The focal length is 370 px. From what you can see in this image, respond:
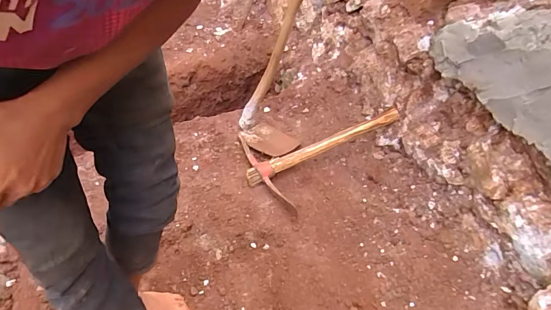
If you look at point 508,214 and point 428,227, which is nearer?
point 508,214

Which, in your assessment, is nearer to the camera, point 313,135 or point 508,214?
point 508,214

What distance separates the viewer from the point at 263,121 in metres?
1.598

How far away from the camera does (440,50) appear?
50.46 inches

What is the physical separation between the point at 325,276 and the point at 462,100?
746mm

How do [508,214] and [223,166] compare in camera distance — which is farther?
[223,166]

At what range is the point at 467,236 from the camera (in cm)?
116.7

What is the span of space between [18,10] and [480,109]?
1.286 m

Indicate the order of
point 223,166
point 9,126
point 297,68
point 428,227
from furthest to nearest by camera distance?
point 297,68, point 223,166, point 428,227, point 9,126

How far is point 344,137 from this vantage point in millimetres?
1395

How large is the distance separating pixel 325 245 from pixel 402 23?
0.850 meters

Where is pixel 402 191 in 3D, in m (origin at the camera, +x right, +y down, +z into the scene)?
(0.434, 0.123, 1.311)

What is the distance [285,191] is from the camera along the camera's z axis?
1270 mm

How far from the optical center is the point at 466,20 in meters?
1.185

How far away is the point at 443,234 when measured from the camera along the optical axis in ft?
3.901

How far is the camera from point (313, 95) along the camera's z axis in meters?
1.718

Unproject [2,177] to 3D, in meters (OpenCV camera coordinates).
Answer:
(-0.270, 0.022, 0.353)

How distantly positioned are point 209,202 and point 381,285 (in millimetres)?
577

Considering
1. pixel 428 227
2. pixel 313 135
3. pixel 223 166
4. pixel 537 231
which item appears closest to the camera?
pixel 537 231

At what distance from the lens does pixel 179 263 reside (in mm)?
1038

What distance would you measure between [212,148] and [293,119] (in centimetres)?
40.5

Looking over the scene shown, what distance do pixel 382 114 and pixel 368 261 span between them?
0.584m

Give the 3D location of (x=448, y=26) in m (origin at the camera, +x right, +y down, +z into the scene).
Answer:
(0.566, -0.421, 1.256)
